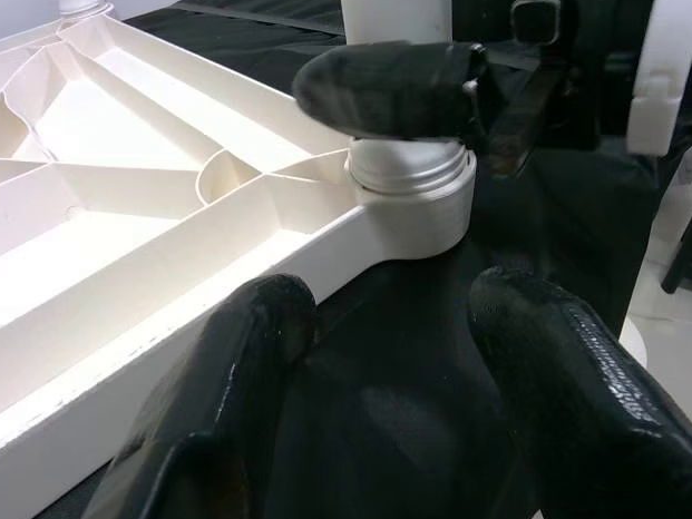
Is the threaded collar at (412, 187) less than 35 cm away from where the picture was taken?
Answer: Yes
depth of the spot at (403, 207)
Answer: About 17.7 cm from the camera.
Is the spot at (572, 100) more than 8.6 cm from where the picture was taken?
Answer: Yes
